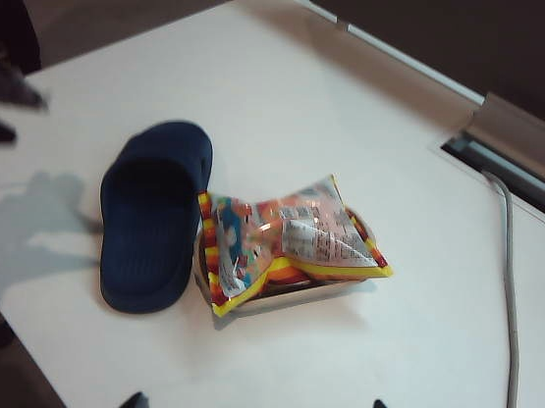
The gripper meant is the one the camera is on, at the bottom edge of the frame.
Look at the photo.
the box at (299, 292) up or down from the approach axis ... Down
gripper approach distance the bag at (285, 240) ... 28.8cm
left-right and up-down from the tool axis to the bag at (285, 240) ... Left: 1.0cm, then down: 14.1cm
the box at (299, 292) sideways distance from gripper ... Right: 0.3cm
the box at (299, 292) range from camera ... 43.7cm
